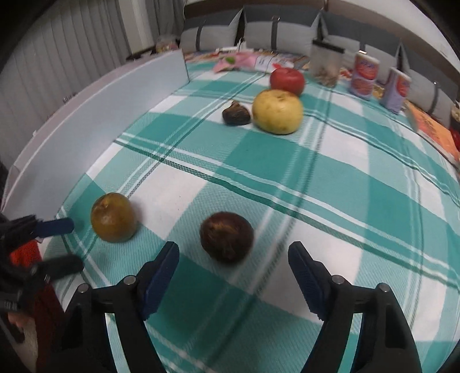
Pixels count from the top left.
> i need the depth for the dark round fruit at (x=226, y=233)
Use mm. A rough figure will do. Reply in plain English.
The dark round fruit at (x=226, y=233) sits about 126 millimetres away.
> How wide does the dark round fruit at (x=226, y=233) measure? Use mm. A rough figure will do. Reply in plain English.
Close to 41 millimetres.
